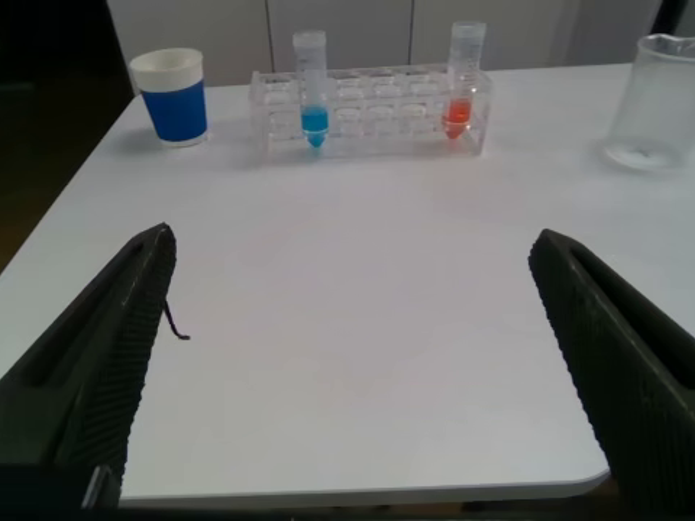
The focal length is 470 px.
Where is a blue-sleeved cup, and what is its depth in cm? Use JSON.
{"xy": [167, 71], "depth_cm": 47.6}
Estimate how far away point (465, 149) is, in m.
0.49
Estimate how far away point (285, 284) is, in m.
0.36
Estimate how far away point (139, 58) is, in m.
0.51
